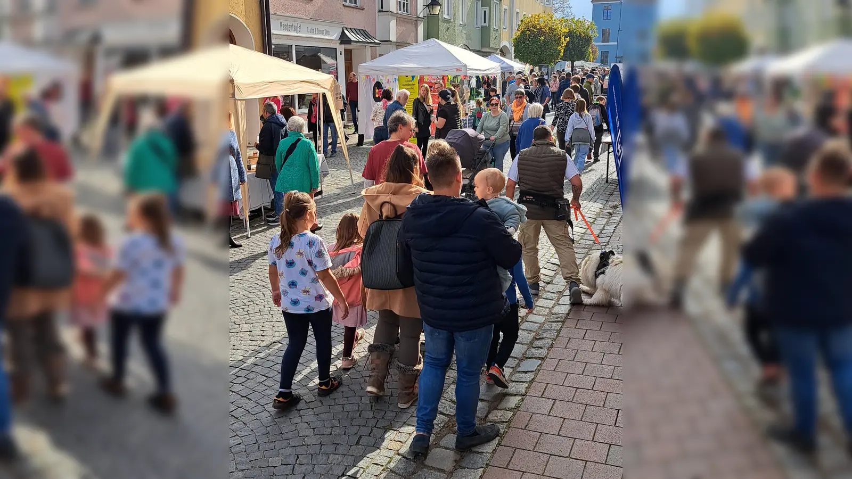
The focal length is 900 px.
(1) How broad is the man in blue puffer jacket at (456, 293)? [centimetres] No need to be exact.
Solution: 48 cm
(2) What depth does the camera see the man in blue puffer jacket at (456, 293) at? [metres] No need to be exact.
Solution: 4.92 m
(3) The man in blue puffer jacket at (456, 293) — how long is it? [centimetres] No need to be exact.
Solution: 170 cm
